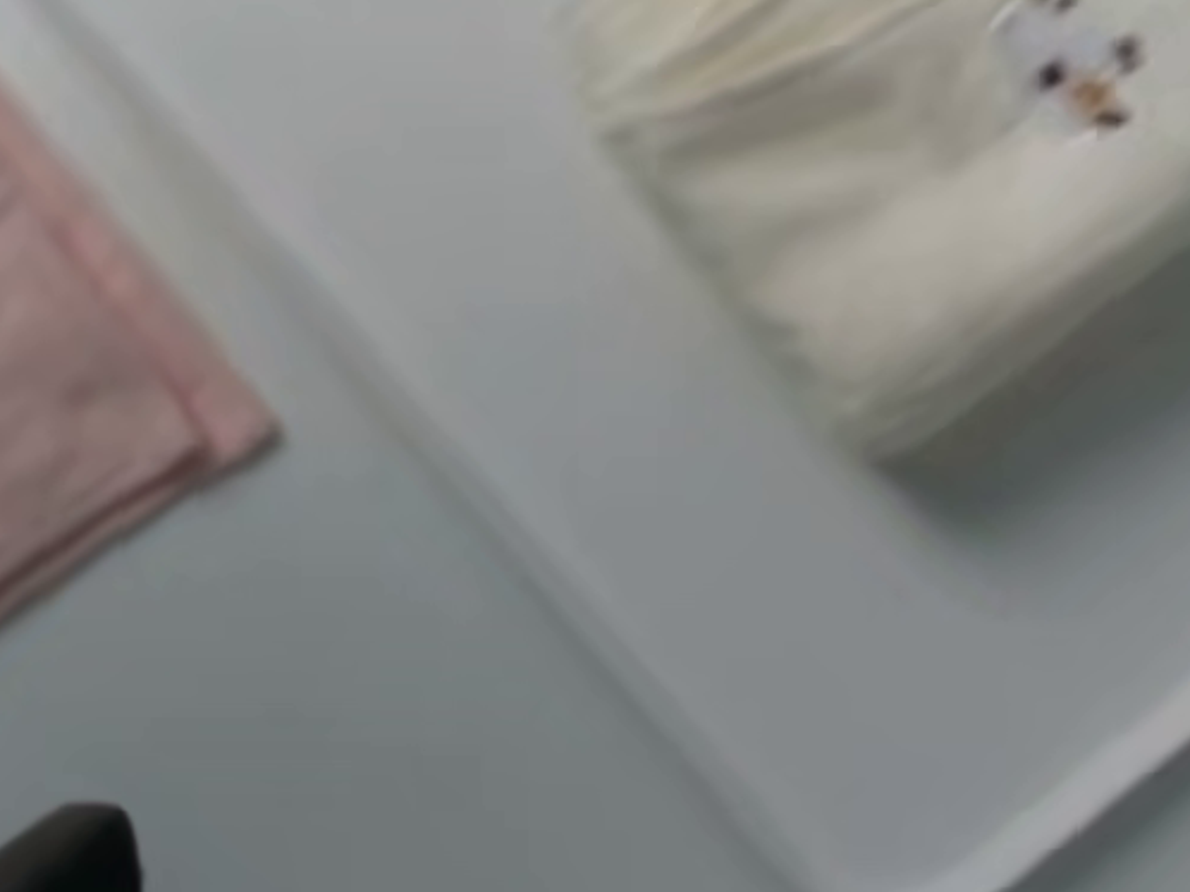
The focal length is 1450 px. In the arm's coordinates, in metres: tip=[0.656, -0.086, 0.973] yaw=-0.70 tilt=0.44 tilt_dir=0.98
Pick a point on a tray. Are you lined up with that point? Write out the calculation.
Tray: pixel (921, 675)
Where the gripper would land: (687, 629)
Error right in the image ≈ 0.060 m
Error up in the image ≈ -0.012 m
Image right, in the arm's axes = (cos(yaw), sin(yaw)) = (cos(-0.70), sin(-0.70)) = (0.765, -0.644)
Image up, in the arm's axes = (-sin(yaw), cos(yaw)) = (0.644, 0.765)
Move = error right × image right + error up × image up = 0.060 × (0.765, -0.644) + (-0.012) × (0.644, 0.765) = (0.038, -0.048) m
Target = tip + move = (0.656, -0.086) + (0.038, -0.048) = (0.694, -0.134) m
Length of the move = √(0.038² + (-0.048)²) = 0.061 m
Lined up (within 0.02 m)? 0.061 ≥ 0.02, so no
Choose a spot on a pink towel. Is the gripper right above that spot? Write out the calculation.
Pink towel: pixel (65, 400)
Where the gripper would land: (687, 629)
Error right in the image ≈ -0.154 m
Error up in the image ≈ 0.057 m
Image right, in the arm's axes = (cos(yaw), sin(yaw)) = (cos(-0.70), sin(-0.70)) = (0.765, -0.644)
Image up, in the arm's axes = (-sin(yaw), cos(yaw)) = (0.644, 0.765)
Move = error right × image right + error up × image up = -0.154 × (0.765, -0.644) + 0.057 × (0.644, 0.765) = (-0.081, 0.143) m
Target = tip + move = (0.656, -0.086) + (-0.081, 0.143) = (0.575, 0.057) m
Length of the move = √((-0.081)² + 0.143²) = 0.164 m
Lined up (within 0.02 m)? 0.164 ≥ 0.02, so no
